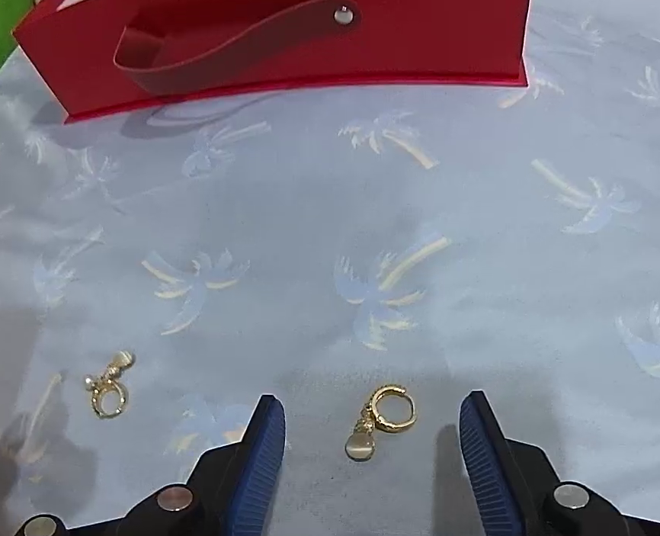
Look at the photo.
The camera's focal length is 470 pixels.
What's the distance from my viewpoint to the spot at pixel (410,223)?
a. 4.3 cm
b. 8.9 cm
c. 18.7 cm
c.
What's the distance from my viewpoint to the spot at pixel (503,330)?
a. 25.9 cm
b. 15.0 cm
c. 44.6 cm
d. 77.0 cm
b.
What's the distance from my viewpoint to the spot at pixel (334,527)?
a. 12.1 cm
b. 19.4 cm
a.
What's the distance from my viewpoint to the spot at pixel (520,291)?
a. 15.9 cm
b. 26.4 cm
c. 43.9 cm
a.
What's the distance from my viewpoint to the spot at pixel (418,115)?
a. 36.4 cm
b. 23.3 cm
b.
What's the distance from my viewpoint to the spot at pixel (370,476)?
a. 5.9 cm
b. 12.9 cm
b.
